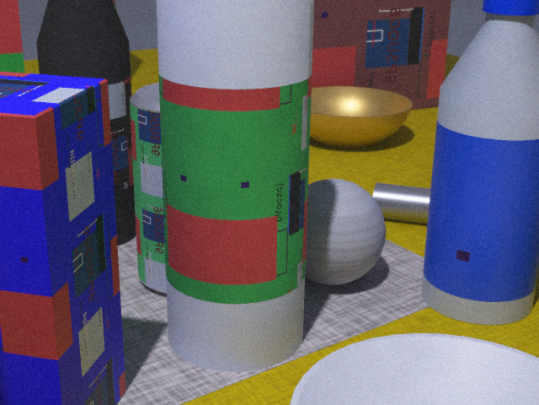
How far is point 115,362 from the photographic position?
15.29 inches

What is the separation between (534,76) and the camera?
42.9cm

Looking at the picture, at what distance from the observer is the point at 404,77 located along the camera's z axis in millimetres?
907

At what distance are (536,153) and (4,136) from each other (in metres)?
0.28

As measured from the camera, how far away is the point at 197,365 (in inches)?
16.85

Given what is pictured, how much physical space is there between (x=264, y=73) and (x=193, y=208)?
7.6 cm

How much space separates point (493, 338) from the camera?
0.46m

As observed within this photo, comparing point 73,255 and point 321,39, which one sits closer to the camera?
point 73,255

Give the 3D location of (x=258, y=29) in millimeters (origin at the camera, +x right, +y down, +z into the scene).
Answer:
(-5, -77, 361)

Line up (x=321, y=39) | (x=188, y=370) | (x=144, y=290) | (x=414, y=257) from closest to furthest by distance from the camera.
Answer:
(x=188, y=370)
(x=144, y=290)
(x=414, y=257)
(x=321, y=39)

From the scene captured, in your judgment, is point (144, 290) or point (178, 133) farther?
point (144, 290)

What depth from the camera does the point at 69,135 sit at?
318mm

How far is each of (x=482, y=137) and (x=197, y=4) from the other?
0.569 ft

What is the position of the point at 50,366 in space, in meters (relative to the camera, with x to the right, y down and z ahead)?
(-0.089, 0.067, 0.329)

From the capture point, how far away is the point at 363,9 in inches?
33.68

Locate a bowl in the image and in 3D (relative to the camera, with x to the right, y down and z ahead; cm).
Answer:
(355, 106), at (9.1, -10.1, 85.4)

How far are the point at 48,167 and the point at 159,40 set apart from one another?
108 millimetres

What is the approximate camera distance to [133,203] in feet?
1.88
